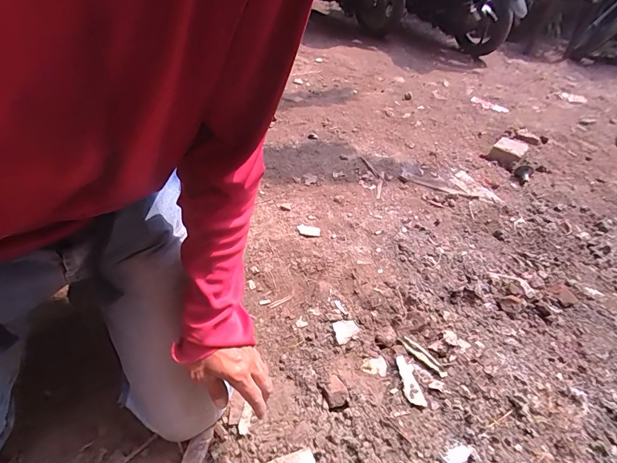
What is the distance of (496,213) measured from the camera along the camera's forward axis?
1.11 meters

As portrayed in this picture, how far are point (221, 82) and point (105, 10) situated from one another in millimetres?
96

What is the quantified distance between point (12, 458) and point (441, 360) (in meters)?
0.72

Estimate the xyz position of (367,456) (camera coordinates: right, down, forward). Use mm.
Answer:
(92, 348, 544)

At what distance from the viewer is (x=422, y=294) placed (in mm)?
804

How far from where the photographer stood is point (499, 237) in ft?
3.35

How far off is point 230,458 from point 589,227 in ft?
4.20

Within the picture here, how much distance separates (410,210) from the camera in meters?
1.06

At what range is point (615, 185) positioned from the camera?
152.8 centimetres

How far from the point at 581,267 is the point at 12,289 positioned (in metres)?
1.25

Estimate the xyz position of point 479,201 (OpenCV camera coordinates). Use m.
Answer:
(0.556, -0.096, 1.136)

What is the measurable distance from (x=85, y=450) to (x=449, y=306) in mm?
729

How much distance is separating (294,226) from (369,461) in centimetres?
56.4

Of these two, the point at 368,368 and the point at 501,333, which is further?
the point at 501,333

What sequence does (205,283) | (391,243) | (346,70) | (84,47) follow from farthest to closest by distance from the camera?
(346,70)
(391,243)
(205,283)
(84,47)

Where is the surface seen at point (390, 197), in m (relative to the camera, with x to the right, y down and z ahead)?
(0.256, -0.106, 1.100)

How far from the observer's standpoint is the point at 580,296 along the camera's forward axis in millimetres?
884

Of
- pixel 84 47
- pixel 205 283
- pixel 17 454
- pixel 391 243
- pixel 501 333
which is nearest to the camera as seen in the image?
pixel 84 47

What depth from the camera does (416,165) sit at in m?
1.26

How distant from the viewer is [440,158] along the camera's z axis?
1.31 meters

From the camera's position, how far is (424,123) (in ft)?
5.03

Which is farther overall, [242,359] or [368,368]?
[368,368]

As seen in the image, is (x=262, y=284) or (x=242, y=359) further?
(x=262, y=284)
